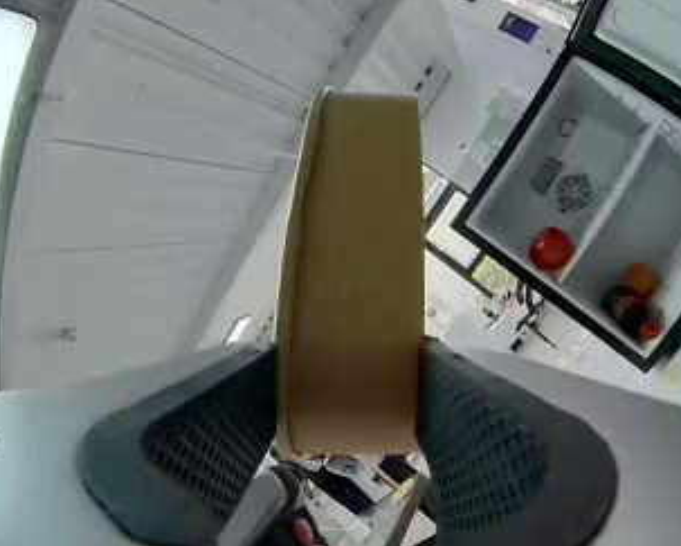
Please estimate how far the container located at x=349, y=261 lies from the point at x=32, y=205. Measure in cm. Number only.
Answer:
194
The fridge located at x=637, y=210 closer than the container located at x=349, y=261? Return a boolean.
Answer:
false
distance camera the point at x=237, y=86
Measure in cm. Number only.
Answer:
179
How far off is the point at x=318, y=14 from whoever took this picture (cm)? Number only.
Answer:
178
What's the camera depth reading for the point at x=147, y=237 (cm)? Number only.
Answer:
214
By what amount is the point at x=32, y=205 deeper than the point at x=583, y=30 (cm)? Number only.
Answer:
95
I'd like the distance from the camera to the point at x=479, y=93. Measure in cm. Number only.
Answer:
335
